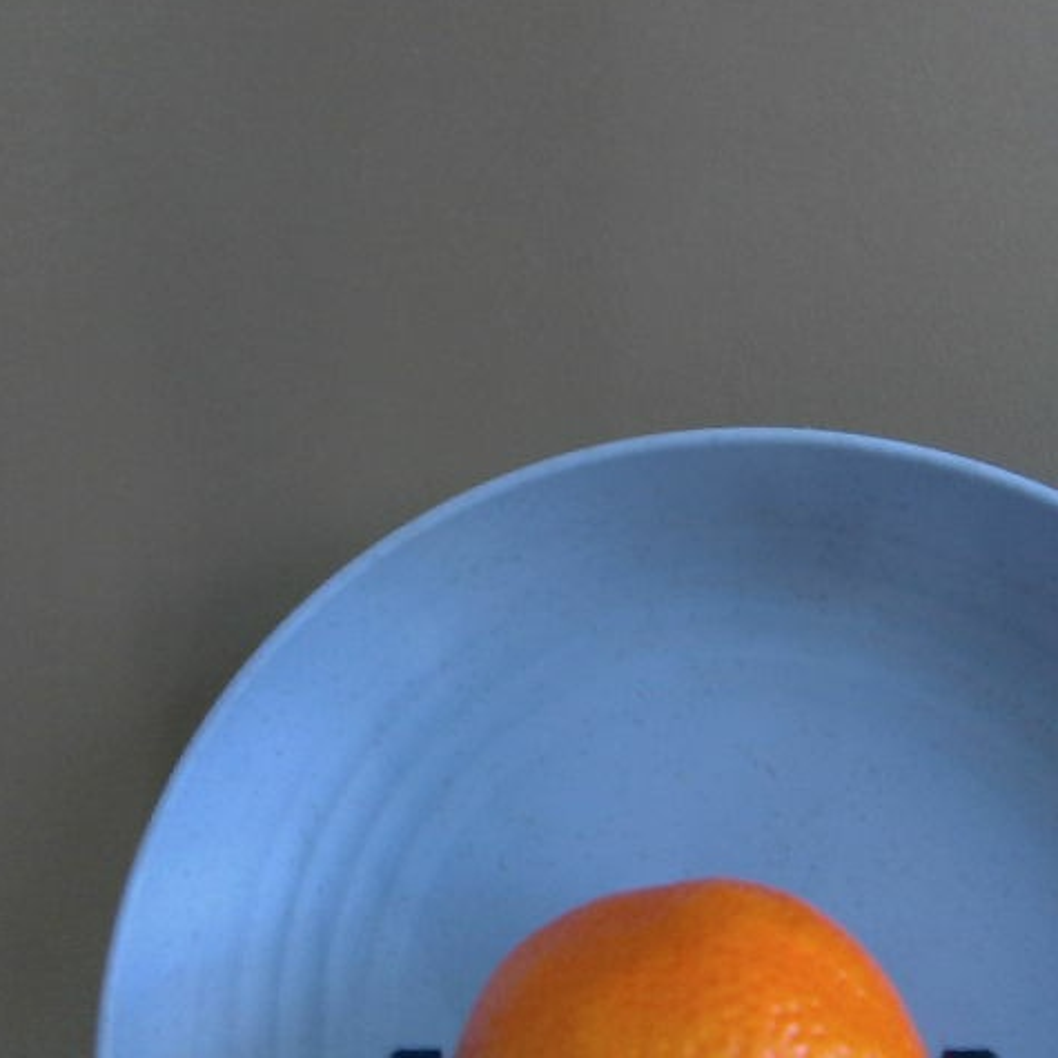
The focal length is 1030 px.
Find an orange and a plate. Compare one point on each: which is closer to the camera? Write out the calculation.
Orange: pixel (689, 970), depth: about 13.5 cm
Plate: pixel (774, 658), depth: about 18.8 cm
Comparison: 13.5 < 18.8
Answer: orange
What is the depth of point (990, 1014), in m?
0.178
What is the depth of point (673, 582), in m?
0.186
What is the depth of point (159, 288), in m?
0.217
